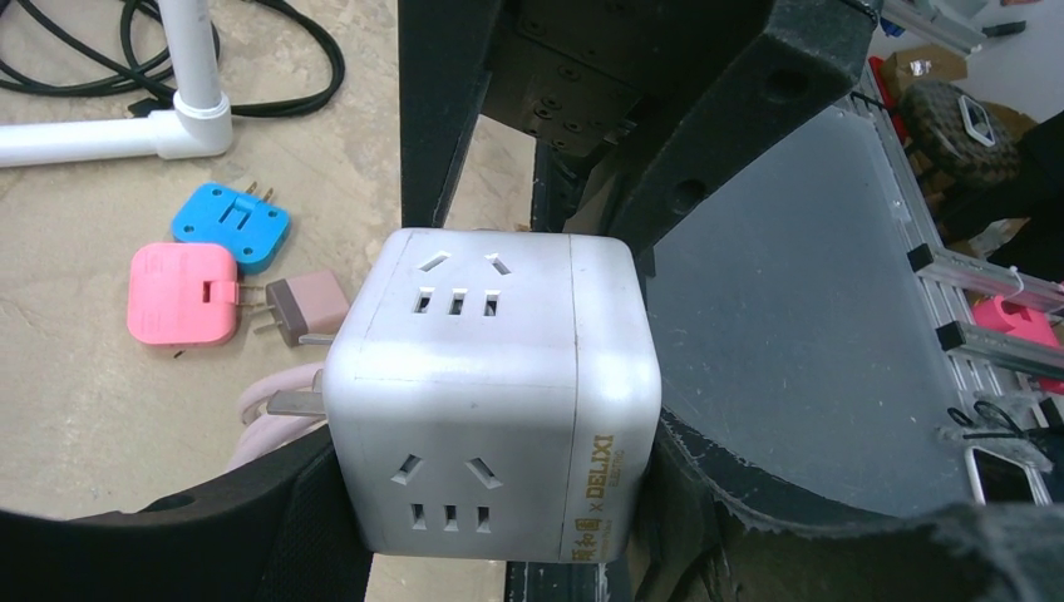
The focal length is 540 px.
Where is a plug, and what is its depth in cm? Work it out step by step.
Location: (493, 376)
Endpoints: (321, 387), (659, 403)
Size in pixels = √((659 - 321)² + (403 - 387)²) = 338 px
Physical size ≈ 5.6 cm
Depth = focal length × physical size / size in pixels = 540 × 5.6 / 338 = 8.9 cm
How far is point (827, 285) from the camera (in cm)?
60.4
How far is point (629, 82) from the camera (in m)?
0.133
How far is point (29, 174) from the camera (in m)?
0.355
